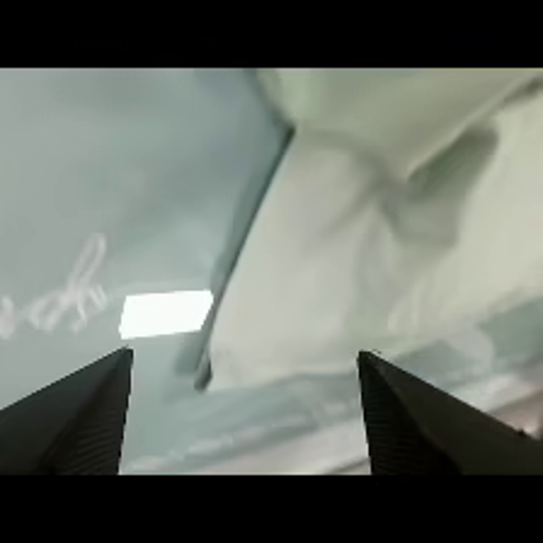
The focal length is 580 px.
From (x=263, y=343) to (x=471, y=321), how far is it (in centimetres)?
20.8

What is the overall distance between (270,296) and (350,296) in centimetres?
6.3

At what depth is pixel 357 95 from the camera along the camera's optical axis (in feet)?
0.916

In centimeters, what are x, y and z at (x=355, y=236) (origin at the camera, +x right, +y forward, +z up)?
(5.7, 32.3, 2.5)

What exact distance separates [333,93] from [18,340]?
0.577ft

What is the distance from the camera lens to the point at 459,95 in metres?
0.320

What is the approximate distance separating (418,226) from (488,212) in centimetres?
6.9

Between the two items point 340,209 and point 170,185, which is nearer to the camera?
point 170,185

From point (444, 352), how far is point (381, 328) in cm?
9.5

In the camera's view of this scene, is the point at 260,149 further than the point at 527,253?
No

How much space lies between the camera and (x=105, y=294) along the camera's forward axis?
0.812 ft

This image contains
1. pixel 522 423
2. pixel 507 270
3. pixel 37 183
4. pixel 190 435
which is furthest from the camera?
pixel 522 423

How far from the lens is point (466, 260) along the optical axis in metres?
0.403

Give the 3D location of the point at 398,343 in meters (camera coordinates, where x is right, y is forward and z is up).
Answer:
(0.101, 0.403, -0.043)

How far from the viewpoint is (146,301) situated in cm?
26.2

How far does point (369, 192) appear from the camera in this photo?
31.4 centimetres

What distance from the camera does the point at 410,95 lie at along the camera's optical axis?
0.300 meters

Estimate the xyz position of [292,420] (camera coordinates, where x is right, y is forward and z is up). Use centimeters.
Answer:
(2.5, 37.2, -8.9)

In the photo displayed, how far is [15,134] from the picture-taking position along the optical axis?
0.199 meters

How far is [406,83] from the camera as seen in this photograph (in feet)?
0.964

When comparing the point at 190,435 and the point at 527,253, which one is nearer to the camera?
the point at 190,435

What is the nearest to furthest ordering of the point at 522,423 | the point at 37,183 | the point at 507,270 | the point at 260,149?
the point at 37,183, the point at 260,149, the point at 507,270, the point at 522,423

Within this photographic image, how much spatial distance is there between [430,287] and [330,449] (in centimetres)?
13.6
